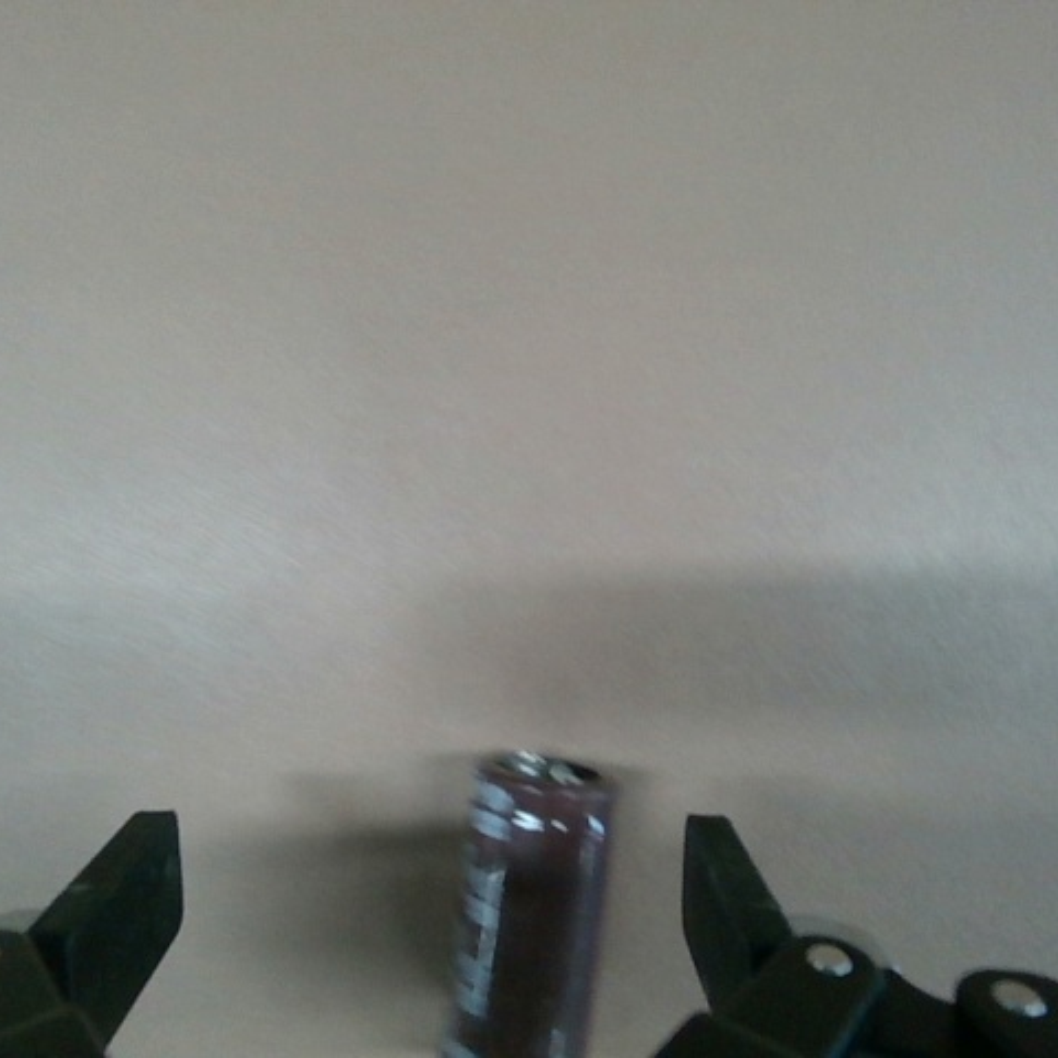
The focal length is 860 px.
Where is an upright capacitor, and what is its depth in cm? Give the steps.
Position in the image: (532, 904)
Edge pixels: (463, 901), (600, 919)
Span in pixels = √((600 − 463)² + (919 − 901)²) = 138 px
True span ≈ 2.7 cm
Distance = focal length × true span ÷ span in pixels = 860 × 2.7 ÷ 138 = 16.8 cm
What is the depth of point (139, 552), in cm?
19.4
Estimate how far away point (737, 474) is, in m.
0.190
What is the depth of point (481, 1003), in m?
0.161
